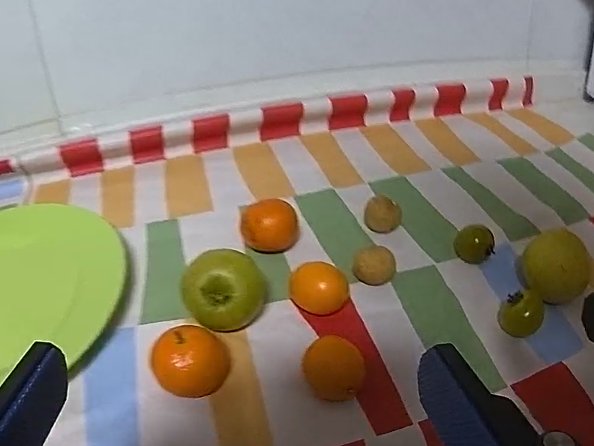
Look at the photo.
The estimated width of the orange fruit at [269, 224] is 1.6 inches.
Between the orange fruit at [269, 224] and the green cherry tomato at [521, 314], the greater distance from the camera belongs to the orange fruit.
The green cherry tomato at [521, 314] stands 0.9 inches high.
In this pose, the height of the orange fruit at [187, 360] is 1.3 inches.
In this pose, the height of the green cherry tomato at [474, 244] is 0.9 inches.
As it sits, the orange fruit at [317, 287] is 1.1 inches tall.
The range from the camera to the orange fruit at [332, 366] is 8.7 inches.
